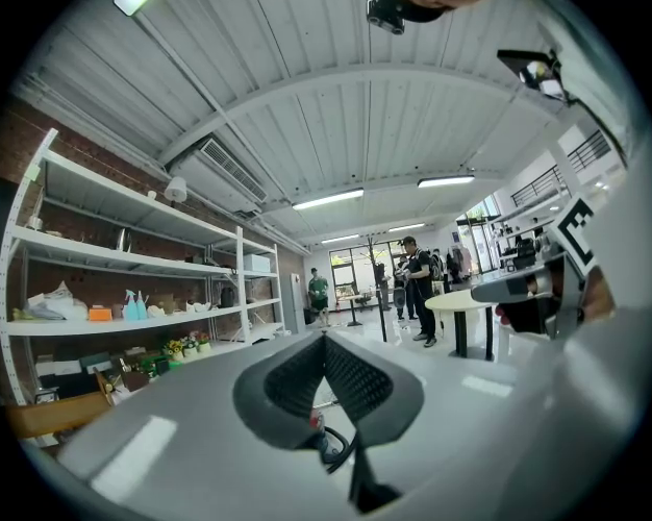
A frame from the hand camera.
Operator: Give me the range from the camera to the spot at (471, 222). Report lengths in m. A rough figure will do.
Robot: Close to 5.22 metres.
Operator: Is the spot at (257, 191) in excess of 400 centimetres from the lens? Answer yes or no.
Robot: no
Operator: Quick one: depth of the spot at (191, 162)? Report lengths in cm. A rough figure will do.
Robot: 116 centimetres or so.
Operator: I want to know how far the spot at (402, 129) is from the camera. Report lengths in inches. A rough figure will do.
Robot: I'd estimate 60 inches.
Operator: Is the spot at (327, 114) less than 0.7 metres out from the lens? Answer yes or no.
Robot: no
